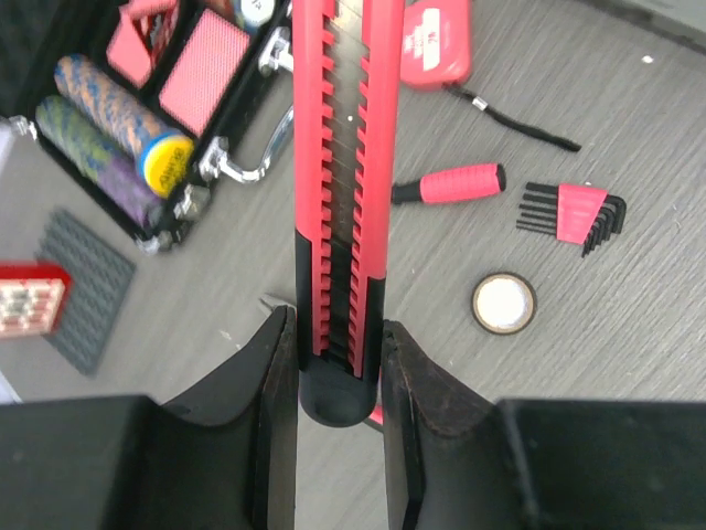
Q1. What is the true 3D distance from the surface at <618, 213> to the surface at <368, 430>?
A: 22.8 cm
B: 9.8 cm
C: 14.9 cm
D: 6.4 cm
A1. A: 22.8 cm

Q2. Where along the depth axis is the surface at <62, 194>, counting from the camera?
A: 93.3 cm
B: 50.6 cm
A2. B: 50.6 cm

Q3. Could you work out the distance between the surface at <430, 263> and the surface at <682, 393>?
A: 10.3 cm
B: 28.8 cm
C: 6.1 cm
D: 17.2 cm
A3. D: 17.2 cm

